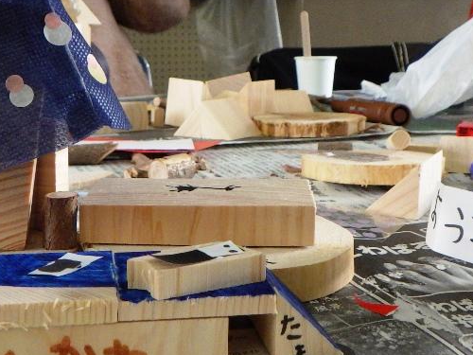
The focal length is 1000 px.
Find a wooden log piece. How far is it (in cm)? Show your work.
Position in the image: (360, 167)
Edge pixels: (301, 168), (429, 156)
Span in pixels = √((429 - 301)² + (168 - 156)²) = 129 px
True span ≈ 8.6 cm
Depth = focal length · true span / span in pixels = 1000 · 8.6 / 129 = 66.7 cm
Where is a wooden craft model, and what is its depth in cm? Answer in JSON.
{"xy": [47, 319], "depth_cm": 39.2}
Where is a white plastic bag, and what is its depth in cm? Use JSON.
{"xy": [471, 57], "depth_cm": 93.9}
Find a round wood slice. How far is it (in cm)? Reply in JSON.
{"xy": [287, 263], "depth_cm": 45.1}
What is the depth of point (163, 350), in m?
0.398
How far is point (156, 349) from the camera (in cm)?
39.8
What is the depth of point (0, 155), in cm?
45.9
